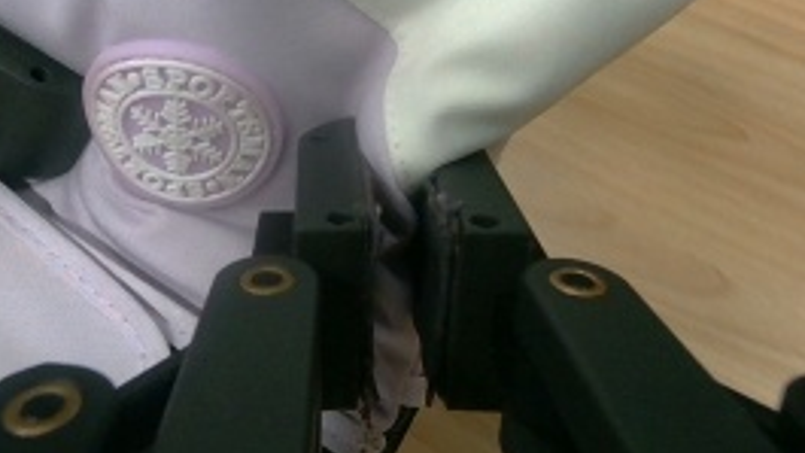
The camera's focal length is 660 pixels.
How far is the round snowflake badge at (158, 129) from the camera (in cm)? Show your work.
True size ≈ 2.5 cm
Endpoints: (93, 126), (275, 136)
Size in the image = √((275 − 93)² + (136 − 126)²) = 182 px
Distance from the camera = focal length × true size ÷ size in the image = 660 × 2.5 ÷ 182 = 9.1 cm
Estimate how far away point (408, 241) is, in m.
0.10
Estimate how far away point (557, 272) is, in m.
0.07
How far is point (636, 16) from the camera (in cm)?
8.3
